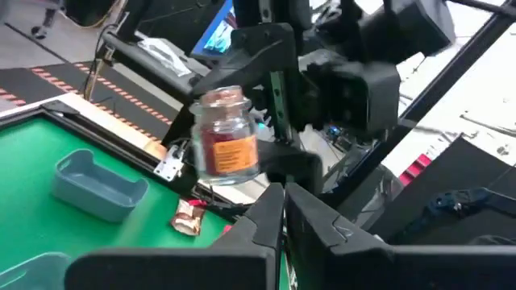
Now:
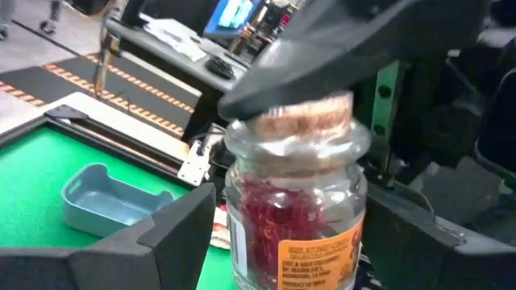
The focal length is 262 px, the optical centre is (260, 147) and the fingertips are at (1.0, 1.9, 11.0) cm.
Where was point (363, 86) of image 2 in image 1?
[269, 91]
